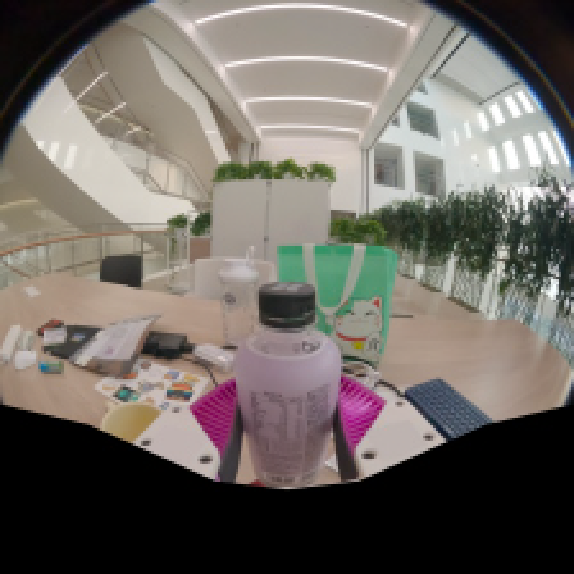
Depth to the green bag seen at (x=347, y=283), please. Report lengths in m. 0.44 m.
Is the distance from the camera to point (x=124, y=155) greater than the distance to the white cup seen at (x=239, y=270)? Yep.
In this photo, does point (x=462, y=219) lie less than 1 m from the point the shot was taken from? Nope.
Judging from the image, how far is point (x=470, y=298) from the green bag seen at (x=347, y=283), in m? My estimate is 3.00 m.
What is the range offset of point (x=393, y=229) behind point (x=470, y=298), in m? Something like 1.83 m.
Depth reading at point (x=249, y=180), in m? 2.72 m.
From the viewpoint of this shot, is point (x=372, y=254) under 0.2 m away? Nope.
